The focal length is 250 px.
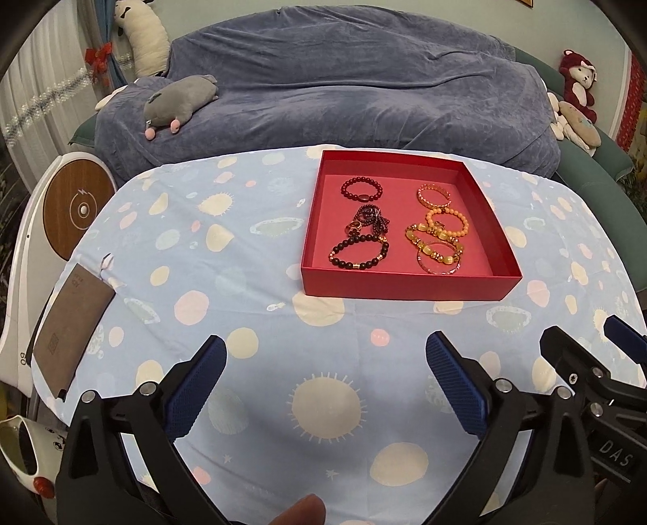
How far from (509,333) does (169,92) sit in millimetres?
1288

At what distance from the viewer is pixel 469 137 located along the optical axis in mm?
767

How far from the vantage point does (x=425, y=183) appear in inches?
15.38

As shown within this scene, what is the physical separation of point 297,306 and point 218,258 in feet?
0.414

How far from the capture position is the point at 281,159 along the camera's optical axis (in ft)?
1.496

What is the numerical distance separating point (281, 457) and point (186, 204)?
1.298ft

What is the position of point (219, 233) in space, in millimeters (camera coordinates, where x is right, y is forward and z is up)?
(-142, 318, 40)

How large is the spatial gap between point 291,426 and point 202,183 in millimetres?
433

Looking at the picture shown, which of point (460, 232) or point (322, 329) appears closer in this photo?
point (322, 329)

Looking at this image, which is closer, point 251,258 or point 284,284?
point 284,284

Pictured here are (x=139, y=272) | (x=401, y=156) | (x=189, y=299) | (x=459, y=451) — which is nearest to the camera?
(x=459, y=451)

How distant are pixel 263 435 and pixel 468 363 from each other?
188 millimetres

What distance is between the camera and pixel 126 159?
80.4 centimetres

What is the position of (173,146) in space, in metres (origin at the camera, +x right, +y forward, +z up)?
(-0.612, 0.802, 0.475)

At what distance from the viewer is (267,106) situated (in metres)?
0.847

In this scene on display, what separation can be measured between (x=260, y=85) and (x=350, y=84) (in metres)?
0.455

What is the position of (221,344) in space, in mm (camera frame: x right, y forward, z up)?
(-47, 104, -38)

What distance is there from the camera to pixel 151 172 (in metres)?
0.489

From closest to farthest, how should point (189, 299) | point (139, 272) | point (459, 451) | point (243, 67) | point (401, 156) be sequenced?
point (459, 451)
point (189, 299)
point (139, 272)
point (401, 156)
point (243, 67)

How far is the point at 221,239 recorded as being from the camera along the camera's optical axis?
1.027ft

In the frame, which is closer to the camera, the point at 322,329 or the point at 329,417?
the point at 329,417

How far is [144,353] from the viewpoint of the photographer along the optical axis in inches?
8.72

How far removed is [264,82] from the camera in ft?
3.301
